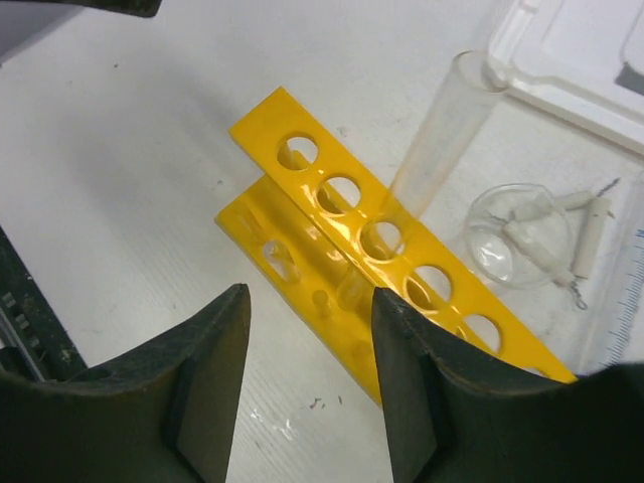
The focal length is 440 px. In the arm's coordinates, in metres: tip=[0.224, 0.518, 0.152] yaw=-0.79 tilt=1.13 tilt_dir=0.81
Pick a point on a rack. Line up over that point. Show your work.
Rack: pixel (368, 264)
Spot straight below the gripper: (325, 322)
Offset right in the image ≈ 0.024 m
Offset up in the image ≈ 0.023 m
Image right, in the arm's axes = (cos(yaw), sin(yaw)) = (cos(-0.79), sin(-0.79)) = (0.704, -0.710)
Image up, in the arm's axes = (-sin(yaw), cos(yaw)) = (0.710, 0.704)
Move = offset right × image right + offset up × image up = 0.024 × (0.704, -0.710) + 0.023 × (0.710, 0.704) = (0.033, -0.001) m
Target = tip + move = (0.224, 0.518) + (0.033, -0.001) = (0.257, 0.517) m
Distance to move = √(0.033² + (-0.001)²) = 0.033 m
Lined up already (within 0.02 m)? 0.033 ≥ 0.02, so no
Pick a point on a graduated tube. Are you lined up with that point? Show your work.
Graduated tube: pixel (628, 270)
Spot straight below the gripper: (325, 322)
Offset right in the image ≈ 0.191 m
Offset up in the image ≈ 0.031 m
Image right, in the arm's axes = (cos(yaw), sin(yaw)) = (cos(-0.79), sin(-0.79)) = (0.704, -0.710)
Image up, in the arm's axes = (-sin(yaw), cos(yaw)) = (0.710, 0.704)
Move = offset right × image right + offset up × image up = 0.191 × (0.704, -0.710) + 0.031 × (0.710, 0.704) = (0.156, -0.114) m
Target = tip + move = (0.224, 0.518) + (0.156, -0.114) = (0.380, 0.404) m
Distance to move = √(0.156² + (-0.114)²) = 0.193 m
Lined up (within 0.02 m)? 0.193 ≥ 0.02, so no
